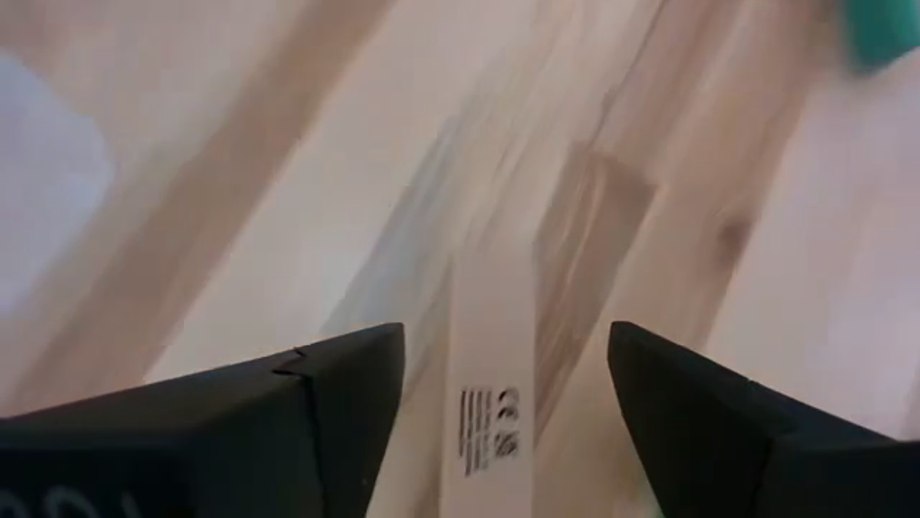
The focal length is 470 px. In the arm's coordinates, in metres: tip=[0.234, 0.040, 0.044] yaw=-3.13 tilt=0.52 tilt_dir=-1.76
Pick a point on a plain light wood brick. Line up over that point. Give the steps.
Plain light wood brick: at (495, 366)
Where the gripper would land: (473, 343)
Error right in the image ≈ 0.008 m
Error up in the image ≈ -0.009 m
Image right, in the arm's axes = (cos(yaw), sin(yaw)) = (cos(-3.13), sin(-3.13)) = (-1.000, -0.012)
Image up, in the arm's axes = (-sin(yaw), cos(yaw)) = (0.012, -1.000)
Move = error right × image right + error up × image up = 0.008 × (-1.000, -0.012) + (-0.009) × (0.012, -1.000) = (-0.008, 0.009) m
Target = tip + move = (0.234, 0.040) + (-0.008, 0.009) = (0.226, 0.049) m
Distance to move = √((-0.008)² + 0.009²) = 0.012 m
Lined up already (within 0.02 m)? 0.012 < 0.02, so yes
